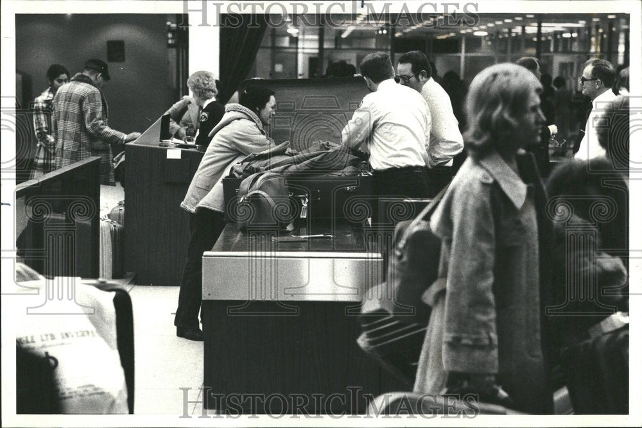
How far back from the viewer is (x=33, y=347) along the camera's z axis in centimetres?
315

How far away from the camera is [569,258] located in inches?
131

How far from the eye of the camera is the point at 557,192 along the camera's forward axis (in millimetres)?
3447

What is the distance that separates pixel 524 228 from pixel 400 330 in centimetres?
82

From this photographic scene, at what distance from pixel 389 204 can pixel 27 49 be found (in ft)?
42.6

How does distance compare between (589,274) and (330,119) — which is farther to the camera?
(330,119)

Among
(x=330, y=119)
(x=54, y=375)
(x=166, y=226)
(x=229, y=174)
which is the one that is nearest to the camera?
(x=54, y=375)

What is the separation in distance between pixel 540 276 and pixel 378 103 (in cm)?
186

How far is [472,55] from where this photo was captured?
13.6 metres

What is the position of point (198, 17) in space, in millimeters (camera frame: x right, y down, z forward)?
(-1408, -2269, 9484)

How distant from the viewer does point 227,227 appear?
433cm

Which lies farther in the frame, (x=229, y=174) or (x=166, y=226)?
(x=166, y=226)

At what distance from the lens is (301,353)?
12.0 ft

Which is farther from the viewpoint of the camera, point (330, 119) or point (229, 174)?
point (330, 119)

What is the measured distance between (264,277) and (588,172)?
1.45 metres

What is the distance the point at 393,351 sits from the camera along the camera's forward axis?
3.26 m

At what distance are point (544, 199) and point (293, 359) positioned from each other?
4.65 feet

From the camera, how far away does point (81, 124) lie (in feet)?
23.5

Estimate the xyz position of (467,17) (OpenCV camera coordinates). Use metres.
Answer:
(1.24, -1.67, 6.98)

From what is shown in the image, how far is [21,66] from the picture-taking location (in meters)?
15.1

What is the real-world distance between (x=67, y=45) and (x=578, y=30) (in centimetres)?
896

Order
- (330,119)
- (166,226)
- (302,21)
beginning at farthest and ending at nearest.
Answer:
(302,21)
(166,226)
(330,119)

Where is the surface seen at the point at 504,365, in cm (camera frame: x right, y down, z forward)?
(61, 50, 273)
